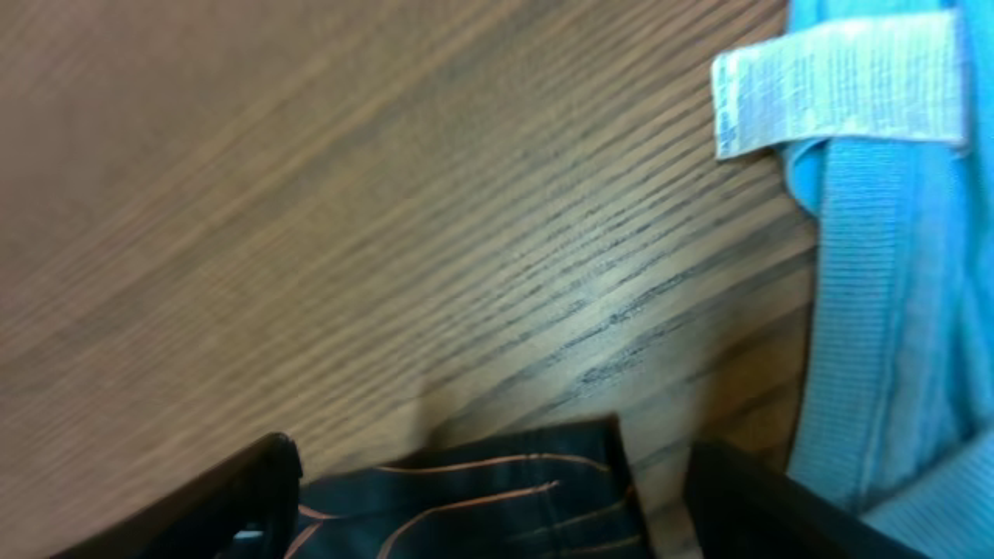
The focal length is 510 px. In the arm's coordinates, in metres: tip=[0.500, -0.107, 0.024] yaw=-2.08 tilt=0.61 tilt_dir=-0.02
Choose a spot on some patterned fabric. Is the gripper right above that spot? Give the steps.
Patterned fabric: pixel (519, 496)
Going straight down, the gripper lands at: (533, 429)
Gap right in the image ≈ -0.003 m
Gap up in the image ≈ -0.017 m
Image right, in the arm's axes = (cos(yaw), sin(yaw)) = (cos(-2.08), sin(-2.08)) = (-0.487, -0.873)
Image up, in the arm's axes = (-sin(yaw), cos(yaw)) = (0.873, -0.487)
Move = gap right * image right + gap up * image up = -0.003 * (-0.487, -0.873) + (-0.017) * (0.873, -0.487) = (-0.013, 0.011) m
Goal = tip + move = (0.500, -0.107) + (-0.013, 0.011) = (0.487, -0.096) m
Length of the move = sqrt((-0.013)^2 + 0.011^2) = 0.017 m
Lined up (within 0.02 m)? 0.017 < 0.02, so yes
